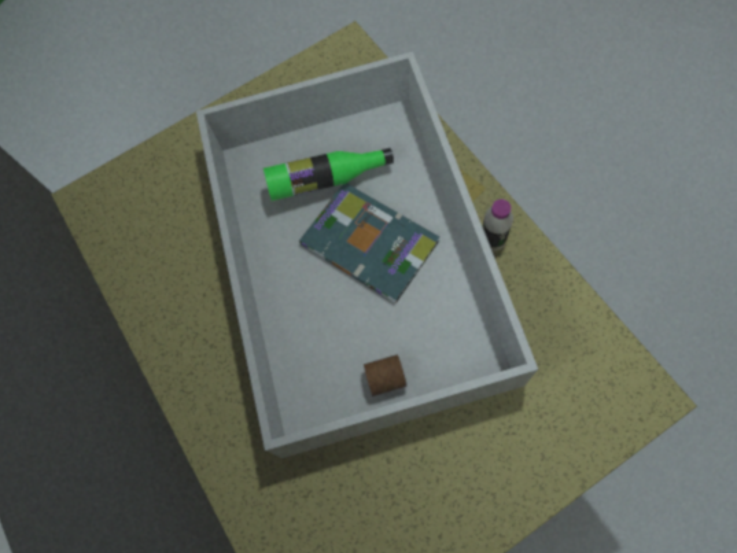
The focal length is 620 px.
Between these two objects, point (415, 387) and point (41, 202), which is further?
point (41, 202)

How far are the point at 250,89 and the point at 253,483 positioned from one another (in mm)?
754

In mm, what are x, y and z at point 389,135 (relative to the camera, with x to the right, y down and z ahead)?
(40, -270, 1181)

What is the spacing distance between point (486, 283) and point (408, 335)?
6.12 inches

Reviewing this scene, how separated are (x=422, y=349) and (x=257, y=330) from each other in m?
0.271

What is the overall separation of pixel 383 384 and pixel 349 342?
110 millimetres

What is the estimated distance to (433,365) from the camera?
1.015 m

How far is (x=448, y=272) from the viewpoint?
1.071 metres

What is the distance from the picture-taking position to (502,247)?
108.3 cm

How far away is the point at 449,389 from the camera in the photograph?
0.883m

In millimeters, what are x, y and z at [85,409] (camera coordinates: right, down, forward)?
(-329, 155, 727)

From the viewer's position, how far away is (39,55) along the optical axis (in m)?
2.264

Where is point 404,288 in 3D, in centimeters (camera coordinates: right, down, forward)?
(6.1, 2.1, 106.0)

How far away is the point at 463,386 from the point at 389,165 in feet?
1.524

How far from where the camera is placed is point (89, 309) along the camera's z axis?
0.979 metres

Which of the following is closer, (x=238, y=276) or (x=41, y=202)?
(x=238, y=276)

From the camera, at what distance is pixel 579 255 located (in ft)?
5.992

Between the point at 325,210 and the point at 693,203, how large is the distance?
129.3 centimetres

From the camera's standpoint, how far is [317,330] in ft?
3.450

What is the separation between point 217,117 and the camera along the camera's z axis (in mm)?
1104
